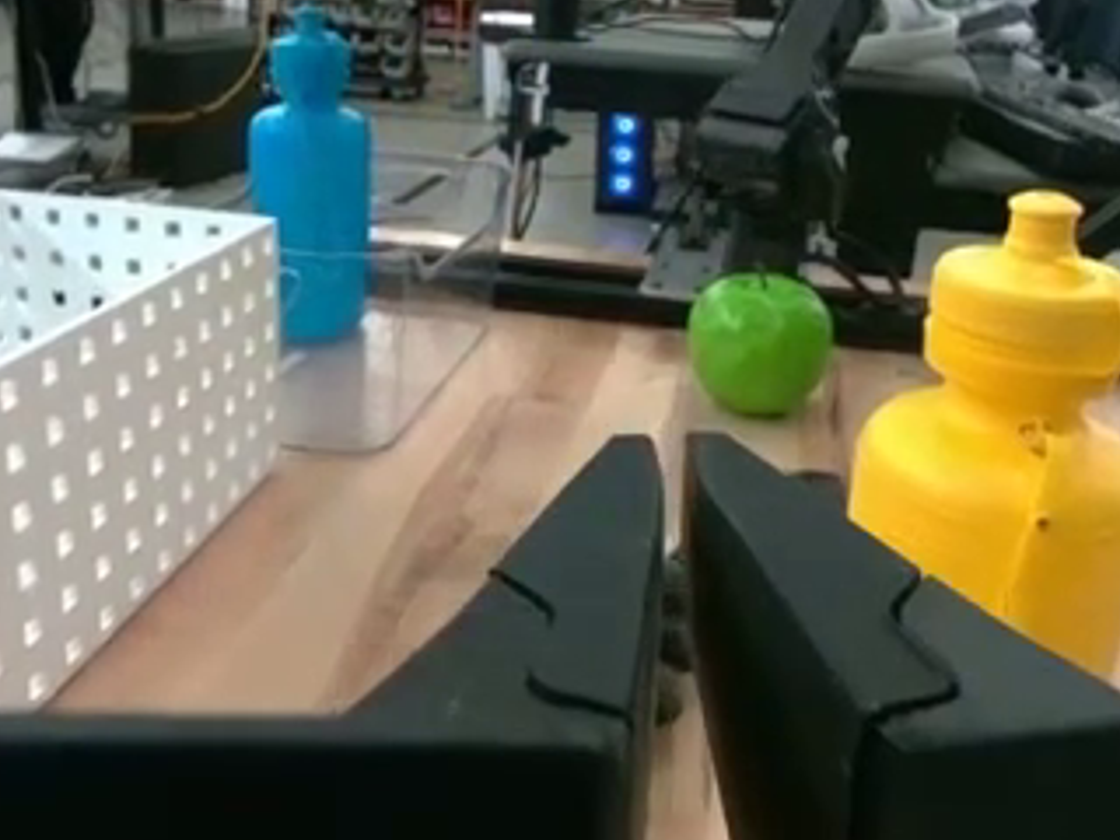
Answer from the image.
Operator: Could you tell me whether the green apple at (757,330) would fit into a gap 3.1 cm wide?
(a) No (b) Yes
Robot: a
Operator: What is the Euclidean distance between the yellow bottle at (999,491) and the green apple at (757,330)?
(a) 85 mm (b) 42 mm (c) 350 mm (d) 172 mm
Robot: c
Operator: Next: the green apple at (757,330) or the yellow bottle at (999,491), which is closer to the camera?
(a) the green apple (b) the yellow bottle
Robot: b
